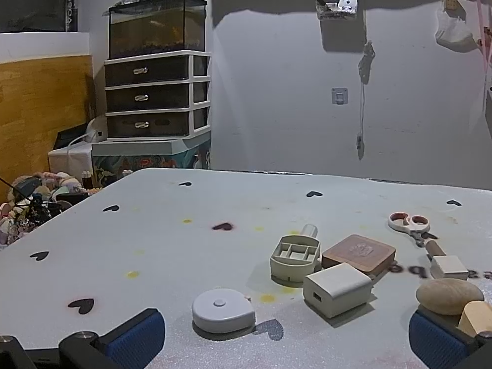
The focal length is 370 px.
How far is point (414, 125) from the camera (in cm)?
120.0
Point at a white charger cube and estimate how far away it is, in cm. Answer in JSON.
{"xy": [333, 290], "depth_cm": 33.0}
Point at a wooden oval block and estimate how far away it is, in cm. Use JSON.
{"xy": [446, 297], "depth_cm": 32.1}
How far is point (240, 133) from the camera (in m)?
1.328
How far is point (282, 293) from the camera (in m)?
0.373
